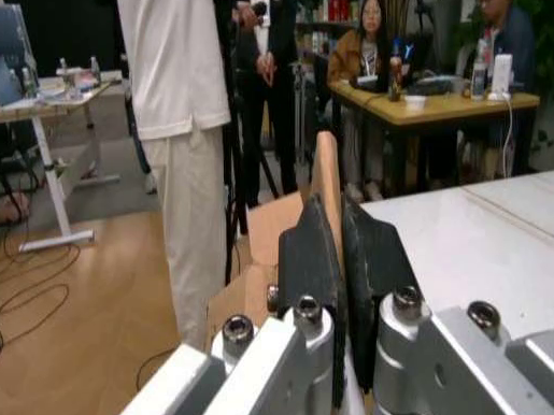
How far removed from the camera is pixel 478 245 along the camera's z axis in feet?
2.113

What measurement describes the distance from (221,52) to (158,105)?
0.735ft

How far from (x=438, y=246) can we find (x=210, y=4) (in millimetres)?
787

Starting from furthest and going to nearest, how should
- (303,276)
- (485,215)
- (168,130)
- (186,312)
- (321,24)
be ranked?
(321,24), (186,312), (168,130), (485,215), (303,276)

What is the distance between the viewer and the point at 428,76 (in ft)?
6.517

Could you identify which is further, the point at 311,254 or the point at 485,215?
the point at 485,215

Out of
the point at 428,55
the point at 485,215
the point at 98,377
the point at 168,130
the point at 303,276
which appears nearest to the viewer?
the point at 303,276

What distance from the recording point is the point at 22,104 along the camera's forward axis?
2218 mm

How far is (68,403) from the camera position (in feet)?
4.711

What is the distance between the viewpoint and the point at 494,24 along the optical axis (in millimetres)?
1883

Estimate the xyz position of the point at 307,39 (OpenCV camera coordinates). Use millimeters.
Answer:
(314, -1290, 3578)

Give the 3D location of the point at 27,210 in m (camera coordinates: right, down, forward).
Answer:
(-2.027, 0.018, 2.918)

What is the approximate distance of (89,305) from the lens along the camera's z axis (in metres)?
1.925

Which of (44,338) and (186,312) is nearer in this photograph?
(186,312)

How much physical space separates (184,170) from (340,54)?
1.729 metres

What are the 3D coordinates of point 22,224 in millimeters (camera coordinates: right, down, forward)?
(-1967, 98, 2772)

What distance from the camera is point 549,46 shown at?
2141 mm

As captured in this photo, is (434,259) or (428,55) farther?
(428,55)

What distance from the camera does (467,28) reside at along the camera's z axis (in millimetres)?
2608

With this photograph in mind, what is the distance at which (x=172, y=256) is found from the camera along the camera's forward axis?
122.8cm

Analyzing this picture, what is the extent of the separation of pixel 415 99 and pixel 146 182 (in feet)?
8.114

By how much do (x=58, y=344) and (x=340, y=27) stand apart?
2511mm

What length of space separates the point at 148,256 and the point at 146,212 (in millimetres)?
590
